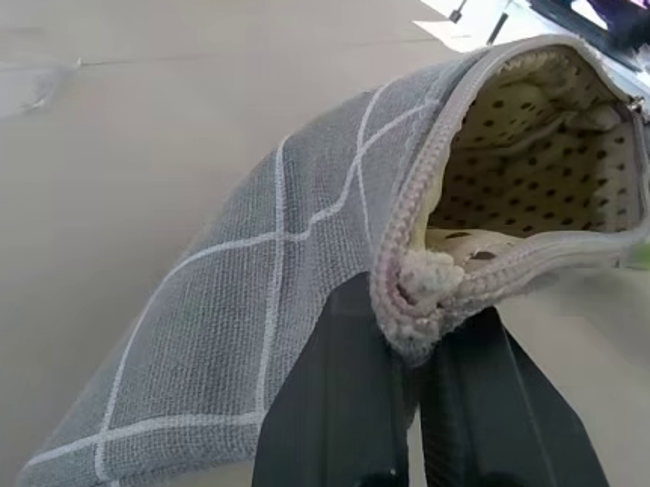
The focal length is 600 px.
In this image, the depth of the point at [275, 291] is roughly 12.6 centimetres.
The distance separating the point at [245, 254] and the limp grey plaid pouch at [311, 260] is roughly 1.9 centimetres.
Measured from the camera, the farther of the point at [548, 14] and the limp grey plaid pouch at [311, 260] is the point at [548, 14].
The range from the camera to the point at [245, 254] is 13.6 centimetres.
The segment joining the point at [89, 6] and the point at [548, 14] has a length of 135.8 centimetres.
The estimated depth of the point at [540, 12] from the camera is 141.0 centimetres.
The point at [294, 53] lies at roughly 38.1 centimetres from the camera.
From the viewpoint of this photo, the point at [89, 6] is 31.2 centimetres away.
